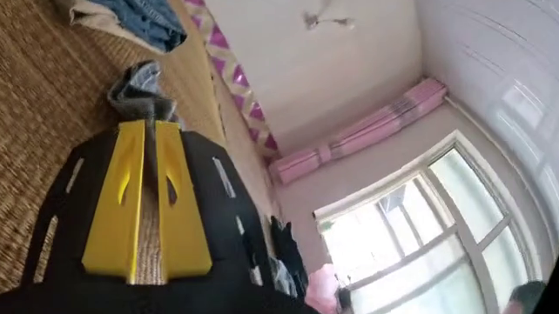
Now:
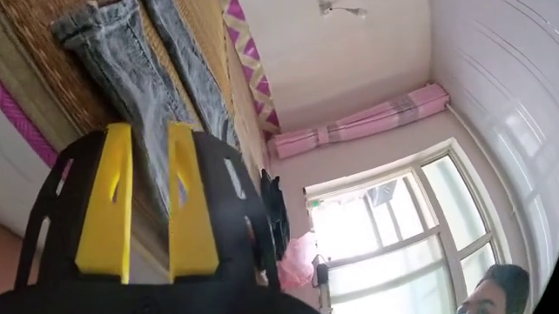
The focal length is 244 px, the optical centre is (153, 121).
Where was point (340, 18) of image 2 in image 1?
[327, 31]
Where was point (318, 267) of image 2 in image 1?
[339, 294]
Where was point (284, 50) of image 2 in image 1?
[274, 73]
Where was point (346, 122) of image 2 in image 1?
[346, 135]
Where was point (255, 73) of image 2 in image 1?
[246, 100]
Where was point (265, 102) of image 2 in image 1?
[260, 128]
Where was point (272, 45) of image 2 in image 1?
[262, 69]
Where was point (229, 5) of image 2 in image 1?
[211, 35]
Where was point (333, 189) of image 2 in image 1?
[344, 207]
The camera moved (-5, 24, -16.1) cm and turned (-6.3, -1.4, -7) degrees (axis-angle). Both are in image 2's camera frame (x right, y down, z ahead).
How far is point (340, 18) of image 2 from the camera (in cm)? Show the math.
Match in image 1: (327, 31)
Lens distortion: too large to triangulate
Estimated depth ≈ 273.8 cm
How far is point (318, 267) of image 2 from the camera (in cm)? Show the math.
Match in image 1: (339, 294)
Lens distortion: too large to triangulate
Estimated depth ≈ 229.6 cm
